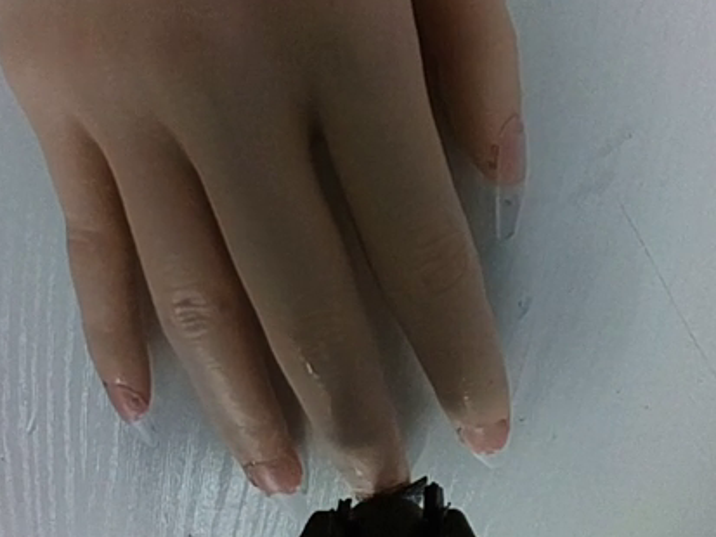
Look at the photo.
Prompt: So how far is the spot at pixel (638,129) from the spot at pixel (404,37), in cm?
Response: 6.4 cm

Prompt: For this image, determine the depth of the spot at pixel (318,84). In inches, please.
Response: 3.3 in

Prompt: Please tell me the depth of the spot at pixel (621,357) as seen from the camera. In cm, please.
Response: 12.8 cm

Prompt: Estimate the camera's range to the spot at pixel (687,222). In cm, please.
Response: 12.4 cm

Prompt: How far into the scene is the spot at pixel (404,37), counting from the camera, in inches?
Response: 3.3 in

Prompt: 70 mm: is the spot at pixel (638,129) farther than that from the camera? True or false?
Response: true

